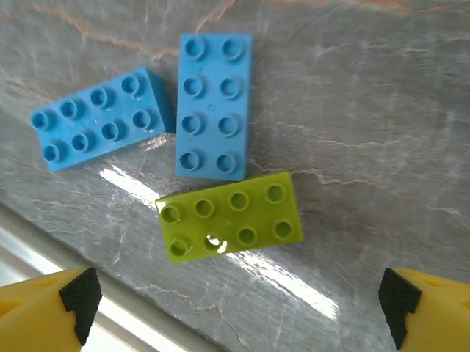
[request] Would the lime lego go between two walls 0.53 inches apart?
[reply] no
[request] please estimate depth for the desk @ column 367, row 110
Report lengths in inches. Just the number.
[reply] 5.4
[request] how long is the lime lego
Report lengths in inches. Just the number.
[reply] 2.5
